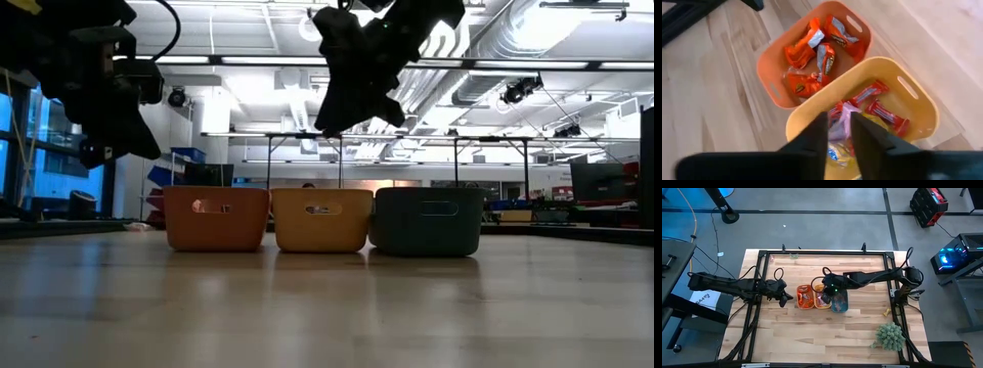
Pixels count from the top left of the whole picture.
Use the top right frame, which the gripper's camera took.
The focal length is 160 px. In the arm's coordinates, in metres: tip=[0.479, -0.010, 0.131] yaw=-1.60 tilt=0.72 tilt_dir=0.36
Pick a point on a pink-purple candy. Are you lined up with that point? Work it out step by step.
Pink-purple candy: at (840, 120)
Spot straight below the gripper: (862, 130)
Gap right in the picture ≈ -0.025 m
Gap up in the picture ≈ 0.011 m
Picture right, in the arm's axes = (cos(yaw), sin(yaw)) = (cos(-1.60), sin(-1.60)) = (-0.029, -1.000)
Picture up, in the arm's axes = (-sin(yaw), cos(yaw)) = (1.000, -0.029)
Move = gap right · picture right + gap up · picture up = -0.025 · (-0.029, -1.000) + 0.011 · (1.000, -0.029) = (0.012, 0.025) m
Goal = tip + move = (0.479, -0.010) + (0.012, 0.025) = (0.491, 0.015) m
Length of the move = √(0.012² + 0.025²) = 0.028 m
Lined up (within 0.02 m)? 0.028 ≥ 0.02, so no
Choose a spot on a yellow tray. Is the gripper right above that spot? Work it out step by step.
Yellow tray: at (923, 108)
Spot straight below the gripper: (862, 130)
Gap right in the picture ≈ 0.071 m
Gap up in the picture ≈ 0.020 m
Picture right, in the arm's axes = (cos(yaw), sin(yaw)) = (cos(-1.60), sin(-1.60)) = (-0.029, -1.000)
Picture up, in the arm's axes = (-sin(yaw), cos(yaw)) = (1.000, -0.029)
Move = gap right · picture right + gap up · picture up = 0.071 · (-0.029, -1.000) + 0.020 · (1.000, -0.029) = (0.018, -0.072) m
Goal = tip + move = (0.479, -0.010) + (0.018, -0.072) = (0.497, -0.082) m
Length of the move = √(0.018² + (-0.072)²) = 0.074 m
Lined up (within 0.02 m)? 0.074 ≥ 0.02, so no
